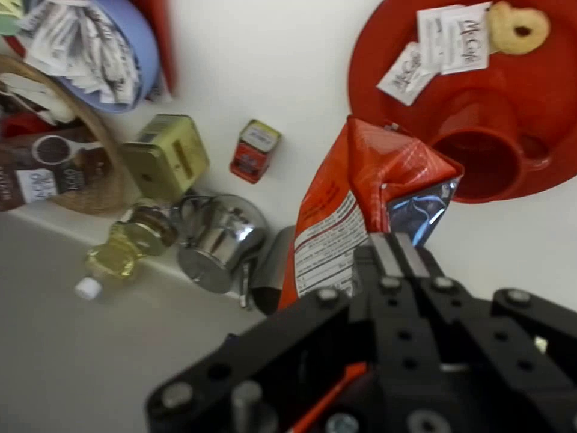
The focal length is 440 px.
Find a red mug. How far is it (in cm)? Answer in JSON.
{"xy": [478, 146], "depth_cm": 46.4}
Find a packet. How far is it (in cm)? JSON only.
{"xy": [24, 169], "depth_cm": 63.5}
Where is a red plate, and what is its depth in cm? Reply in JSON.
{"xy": [571, 85], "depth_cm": 41.3}
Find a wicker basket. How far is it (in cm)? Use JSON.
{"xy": [98, 199], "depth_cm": 73.2}
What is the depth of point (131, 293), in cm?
69.6
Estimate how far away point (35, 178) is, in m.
0.65
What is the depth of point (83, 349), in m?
0.63
